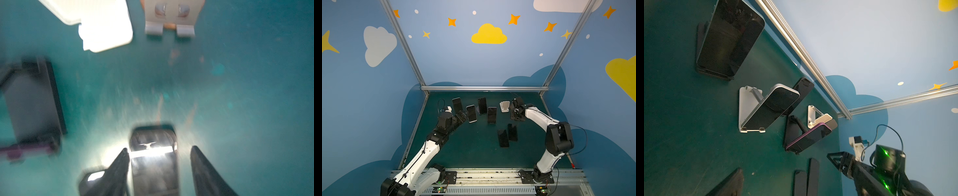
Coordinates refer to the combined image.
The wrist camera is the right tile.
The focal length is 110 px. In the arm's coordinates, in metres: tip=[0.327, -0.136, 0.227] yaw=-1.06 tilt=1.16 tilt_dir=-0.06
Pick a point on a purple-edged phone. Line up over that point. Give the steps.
Purple-edged phone: at (810, 137)
Where the gripper would land: (712, 165)
Offset right in the picture ~ 0.206 m
Offset up in the picture ~ 0.065 m
Picture right, in the arm's axes = (cos(yaw), sin(yaw)) = (cos(-1.06), sin(-1.06)) = (0.489, -0.872)
Picture up, in the arm's axes = (-sin(yaw), cos(yaw)) = (0.872, 0.489)
Move = offset right * picture right + offset up * picture up = 0.206 * (0.489, -0.872) + 0.065 * (0.872, 0.489) = (0.157, -0.148) m
Target = tip + move = (0.327, -0.136) + (0.157, -0.148) = (0.484, -0.284) m
Length of the move = sqrt(0.157**2 + (-0.148)**2) = 0.216 m
Already lined up (within 0.02 m)? 0.216 >= 0.02, so no
